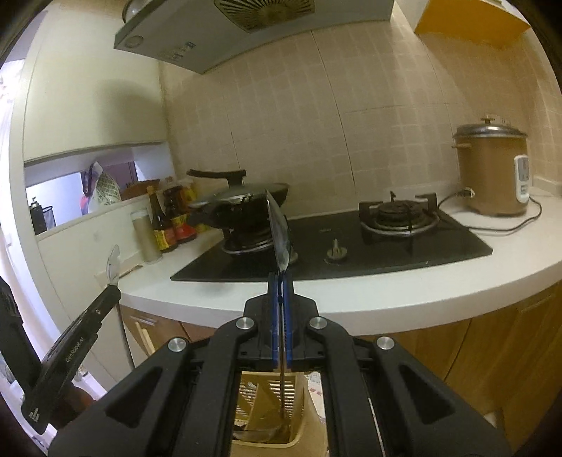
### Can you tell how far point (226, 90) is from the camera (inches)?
31.1 inches

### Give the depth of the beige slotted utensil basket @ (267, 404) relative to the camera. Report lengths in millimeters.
161 millimeters

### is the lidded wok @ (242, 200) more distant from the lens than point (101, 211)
no

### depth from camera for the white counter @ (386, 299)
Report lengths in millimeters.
264 millimeters

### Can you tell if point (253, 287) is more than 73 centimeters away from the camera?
no

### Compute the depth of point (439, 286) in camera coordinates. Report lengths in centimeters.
24.3 centimeters

